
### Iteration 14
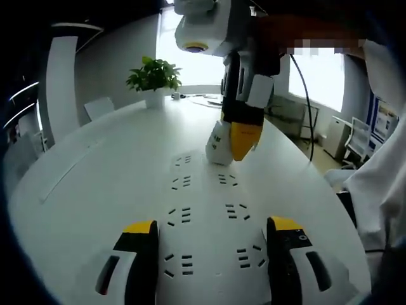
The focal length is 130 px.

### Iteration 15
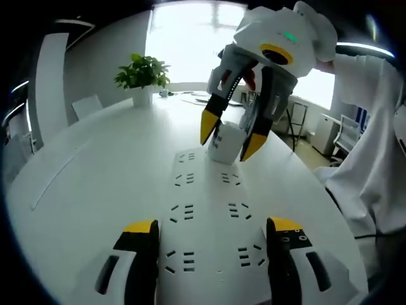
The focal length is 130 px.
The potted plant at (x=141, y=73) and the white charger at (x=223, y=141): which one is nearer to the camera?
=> the white charger
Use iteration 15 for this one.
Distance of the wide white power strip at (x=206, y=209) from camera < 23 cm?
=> yes
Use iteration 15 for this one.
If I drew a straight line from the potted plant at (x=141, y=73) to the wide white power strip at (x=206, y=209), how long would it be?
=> 82.3 cm
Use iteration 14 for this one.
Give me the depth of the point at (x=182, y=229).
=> 9.6 cm
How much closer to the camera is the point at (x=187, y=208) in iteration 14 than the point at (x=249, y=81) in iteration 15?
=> 3.3 cm
